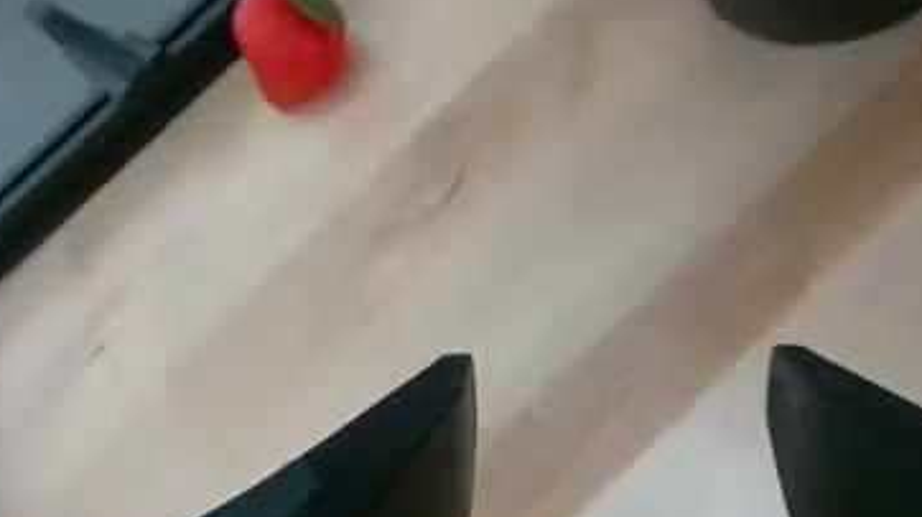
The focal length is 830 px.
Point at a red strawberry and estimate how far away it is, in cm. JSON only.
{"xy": [291, 34], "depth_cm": 27.9}
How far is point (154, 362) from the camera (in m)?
0.279
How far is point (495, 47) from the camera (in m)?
0.281
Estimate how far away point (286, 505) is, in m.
0.065
